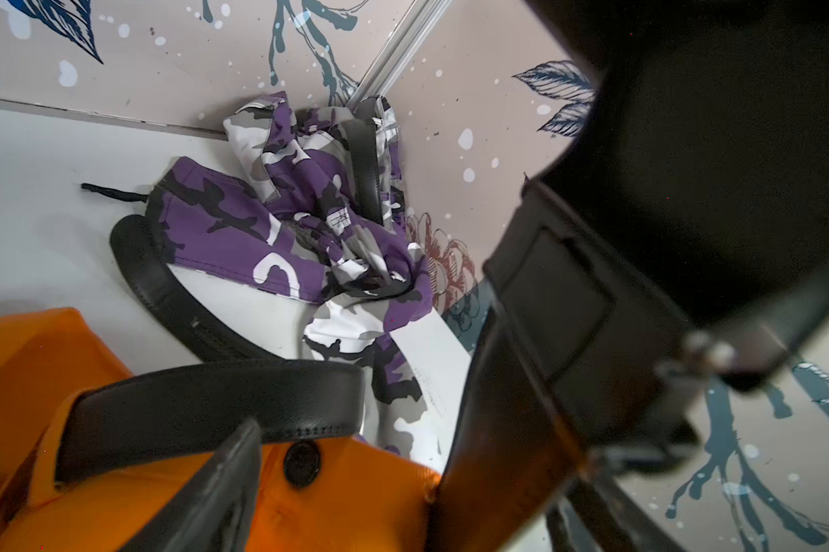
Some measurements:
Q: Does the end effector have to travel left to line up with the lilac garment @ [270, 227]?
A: yes
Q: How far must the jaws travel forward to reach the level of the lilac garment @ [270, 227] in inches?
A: 14.2
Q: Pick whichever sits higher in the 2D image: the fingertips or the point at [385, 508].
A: the fingertips
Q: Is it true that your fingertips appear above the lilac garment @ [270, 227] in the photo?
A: no
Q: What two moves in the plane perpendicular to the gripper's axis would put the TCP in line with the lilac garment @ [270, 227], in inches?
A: left: 6.7 / down: 4.3
